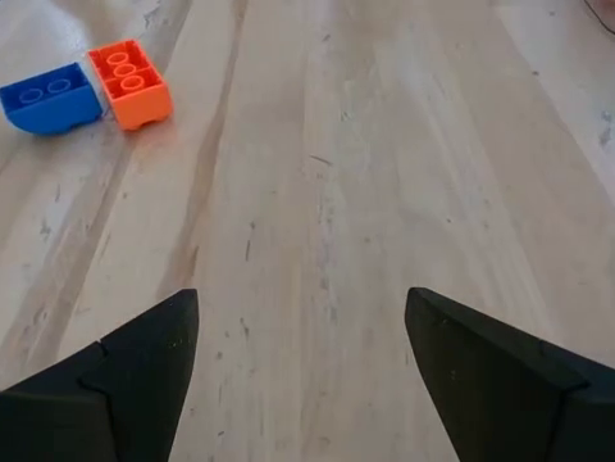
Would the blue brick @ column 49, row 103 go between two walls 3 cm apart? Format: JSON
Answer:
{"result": false}
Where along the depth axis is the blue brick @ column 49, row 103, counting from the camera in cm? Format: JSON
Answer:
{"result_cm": 22.6}
